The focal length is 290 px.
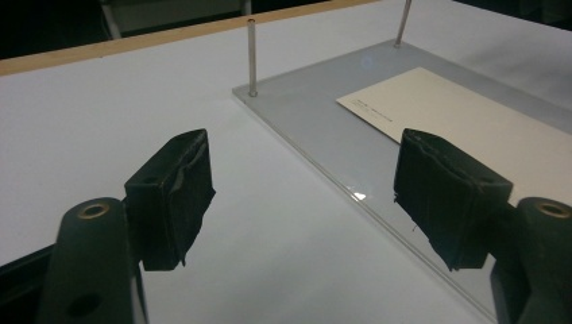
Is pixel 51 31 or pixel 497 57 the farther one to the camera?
pixel 51 31

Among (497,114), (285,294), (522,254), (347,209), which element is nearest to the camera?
(522,254)

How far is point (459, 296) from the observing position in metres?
0.146

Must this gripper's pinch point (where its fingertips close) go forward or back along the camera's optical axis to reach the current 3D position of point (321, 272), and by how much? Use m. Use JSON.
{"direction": "forward", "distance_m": 0.046}

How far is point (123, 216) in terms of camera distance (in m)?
0.069

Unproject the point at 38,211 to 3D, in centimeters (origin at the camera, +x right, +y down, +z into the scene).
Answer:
(-14.8, 2.9, 17.3)

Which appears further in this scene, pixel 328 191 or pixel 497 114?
pixel 497 114

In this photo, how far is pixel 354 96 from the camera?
0.287m

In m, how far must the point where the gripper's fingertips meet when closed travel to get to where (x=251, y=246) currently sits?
0.080

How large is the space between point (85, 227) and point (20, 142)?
21.8cm

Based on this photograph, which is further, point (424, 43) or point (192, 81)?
point (424, 43)

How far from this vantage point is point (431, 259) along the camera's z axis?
6.32 inches

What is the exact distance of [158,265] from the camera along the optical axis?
0.260ft

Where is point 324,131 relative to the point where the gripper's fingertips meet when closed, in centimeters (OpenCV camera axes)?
(2.7, -2.1, 13.6)

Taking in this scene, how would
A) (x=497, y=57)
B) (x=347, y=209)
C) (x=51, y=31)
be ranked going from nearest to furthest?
1. (x=347, y=209)
2. (x=497, y=57)
3. (x=51, y=31)

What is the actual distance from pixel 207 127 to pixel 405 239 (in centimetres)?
16.9

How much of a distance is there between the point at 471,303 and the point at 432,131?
145 mm

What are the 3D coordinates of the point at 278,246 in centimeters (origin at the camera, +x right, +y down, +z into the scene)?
(-0.4, 4.7, 16.4)

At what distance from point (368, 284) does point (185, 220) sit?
10.8 cm

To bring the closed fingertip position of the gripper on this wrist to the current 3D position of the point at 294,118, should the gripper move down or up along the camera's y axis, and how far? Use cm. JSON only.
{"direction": "up", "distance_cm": 3.4}

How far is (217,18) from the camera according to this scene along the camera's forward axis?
1.762 m

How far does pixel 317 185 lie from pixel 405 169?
4.20 inches

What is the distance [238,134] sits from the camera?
0.237 metres

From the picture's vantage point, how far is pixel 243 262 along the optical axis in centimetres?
15.6

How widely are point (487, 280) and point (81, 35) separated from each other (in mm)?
1837

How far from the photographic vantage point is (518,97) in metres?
0.300

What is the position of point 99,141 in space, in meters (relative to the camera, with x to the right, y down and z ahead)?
(-0.143, -0.016, 0.223)
